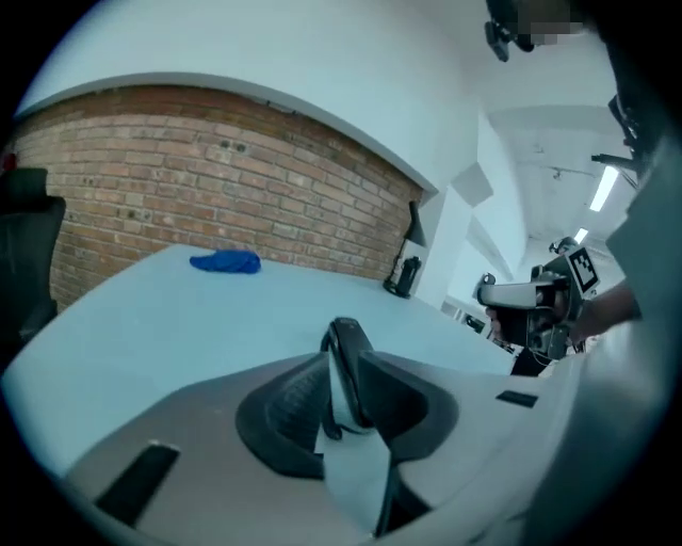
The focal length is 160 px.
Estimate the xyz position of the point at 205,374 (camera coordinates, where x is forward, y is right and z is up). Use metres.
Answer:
(0.151, -0.178, -0.135)

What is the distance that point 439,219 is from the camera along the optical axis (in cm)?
86.4

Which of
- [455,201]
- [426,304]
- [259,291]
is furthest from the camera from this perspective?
[455,201]

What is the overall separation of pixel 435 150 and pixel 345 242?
792mm

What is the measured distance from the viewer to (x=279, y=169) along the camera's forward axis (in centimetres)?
60.2

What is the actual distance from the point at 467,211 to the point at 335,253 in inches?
40.78

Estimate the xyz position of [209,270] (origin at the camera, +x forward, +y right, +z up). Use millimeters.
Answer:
(405, -398, 5)

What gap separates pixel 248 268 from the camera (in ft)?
1.58

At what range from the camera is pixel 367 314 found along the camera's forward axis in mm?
488

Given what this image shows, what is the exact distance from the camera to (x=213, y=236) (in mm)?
573

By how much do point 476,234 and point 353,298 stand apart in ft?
5.75

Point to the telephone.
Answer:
[344, 344]

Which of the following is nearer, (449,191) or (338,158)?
(338,158)

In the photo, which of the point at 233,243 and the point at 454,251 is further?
the point at 454,251

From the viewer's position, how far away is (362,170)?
2.494ft

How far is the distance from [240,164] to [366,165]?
60.7cm

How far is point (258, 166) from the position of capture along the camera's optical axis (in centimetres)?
56.2

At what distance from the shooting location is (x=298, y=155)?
24.11 inches
